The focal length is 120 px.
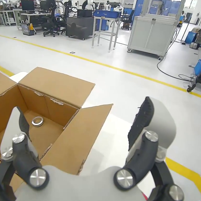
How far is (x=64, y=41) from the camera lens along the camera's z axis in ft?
10.85

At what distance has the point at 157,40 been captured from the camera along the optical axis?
2757 mm

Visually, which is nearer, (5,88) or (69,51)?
(5,88)

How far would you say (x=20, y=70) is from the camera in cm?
186.0

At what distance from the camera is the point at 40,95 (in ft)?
1.35

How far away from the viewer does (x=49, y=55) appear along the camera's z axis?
2.52 metres

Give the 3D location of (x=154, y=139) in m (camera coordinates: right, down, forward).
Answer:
(0.034, 0.025, 0.078)

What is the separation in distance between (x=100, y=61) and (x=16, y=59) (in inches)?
71.23

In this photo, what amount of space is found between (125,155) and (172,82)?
7.273ft

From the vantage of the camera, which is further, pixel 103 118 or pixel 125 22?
pixel 125 22

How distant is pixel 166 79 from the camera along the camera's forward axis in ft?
7.46

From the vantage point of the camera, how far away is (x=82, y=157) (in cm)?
22.2

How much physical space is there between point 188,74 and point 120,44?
2.02m

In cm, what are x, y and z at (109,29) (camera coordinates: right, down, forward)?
(27.3, -231.3, 367.7)

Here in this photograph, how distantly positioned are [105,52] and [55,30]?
2289 mm

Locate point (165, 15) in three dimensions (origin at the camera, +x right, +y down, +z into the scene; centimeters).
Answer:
(156.9, -206.0, 280.4)

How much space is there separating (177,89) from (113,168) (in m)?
2.36

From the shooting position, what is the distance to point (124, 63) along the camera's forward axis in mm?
2597

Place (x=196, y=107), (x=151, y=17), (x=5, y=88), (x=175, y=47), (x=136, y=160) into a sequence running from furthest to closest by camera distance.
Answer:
(x=175, y=47) → (x=151, y=17) → (x=196, y=107) → (x=5, y=88) → (x=136, y=160)

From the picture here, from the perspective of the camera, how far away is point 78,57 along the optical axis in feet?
8.45

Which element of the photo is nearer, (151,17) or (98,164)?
(98,164)

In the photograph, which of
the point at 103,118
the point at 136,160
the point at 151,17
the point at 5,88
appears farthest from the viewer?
the point at 151,17

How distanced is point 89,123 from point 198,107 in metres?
2.04
